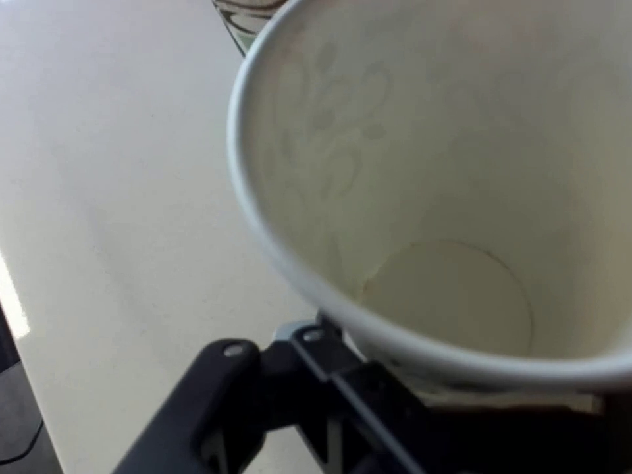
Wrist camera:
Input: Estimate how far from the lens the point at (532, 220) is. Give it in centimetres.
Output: 16.3 cm from the camera.
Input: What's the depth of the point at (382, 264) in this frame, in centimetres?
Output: I'd estimate 18.6 cm.
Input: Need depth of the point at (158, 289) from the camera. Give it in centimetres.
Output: Somewhere near 19.9 cm.
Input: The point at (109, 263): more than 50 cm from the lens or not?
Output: Nope
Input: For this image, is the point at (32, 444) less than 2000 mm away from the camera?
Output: Yep
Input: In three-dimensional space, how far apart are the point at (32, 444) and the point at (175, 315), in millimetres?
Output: 1121 mm or so.
